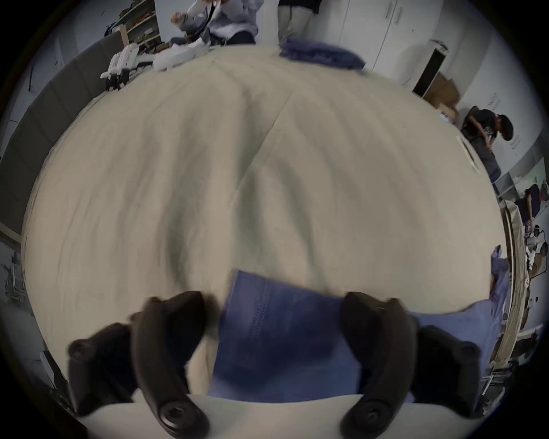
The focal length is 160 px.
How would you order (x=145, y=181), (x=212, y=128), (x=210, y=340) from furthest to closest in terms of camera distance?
1. (x=212, y=128)
2. (x=145, y=181)
3. (x=210, y=340)

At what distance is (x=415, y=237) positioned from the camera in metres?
0.12

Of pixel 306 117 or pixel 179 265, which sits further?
pixel 306 117

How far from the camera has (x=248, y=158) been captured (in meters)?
0.13

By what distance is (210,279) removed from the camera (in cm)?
9.5

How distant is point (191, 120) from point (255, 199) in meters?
0.14

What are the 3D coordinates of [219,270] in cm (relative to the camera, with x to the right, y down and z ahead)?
(-3.5, 3.2, 9.8)

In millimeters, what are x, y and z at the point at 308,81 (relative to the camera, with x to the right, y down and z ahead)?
(57, -236, 205)

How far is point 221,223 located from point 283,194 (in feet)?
0.17

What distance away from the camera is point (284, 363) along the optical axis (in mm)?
78

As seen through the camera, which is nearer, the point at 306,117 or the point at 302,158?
the point at 302,158

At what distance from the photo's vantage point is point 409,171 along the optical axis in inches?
5.64

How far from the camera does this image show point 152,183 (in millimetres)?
121

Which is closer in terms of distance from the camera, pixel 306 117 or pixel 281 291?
pixel 281 291

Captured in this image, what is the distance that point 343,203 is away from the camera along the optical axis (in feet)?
0.40

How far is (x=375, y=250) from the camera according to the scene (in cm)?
10.9

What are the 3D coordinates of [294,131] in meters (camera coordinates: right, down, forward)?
(0.020, -0.090, 0.149)

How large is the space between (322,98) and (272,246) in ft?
0.71

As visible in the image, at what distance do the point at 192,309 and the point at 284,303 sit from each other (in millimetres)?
56

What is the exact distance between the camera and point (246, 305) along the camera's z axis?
91 millimetres

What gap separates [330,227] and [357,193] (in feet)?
0.14

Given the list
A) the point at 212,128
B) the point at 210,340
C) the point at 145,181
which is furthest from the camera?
the point at 212,128

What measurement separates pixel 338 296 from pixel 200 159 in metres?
0.16
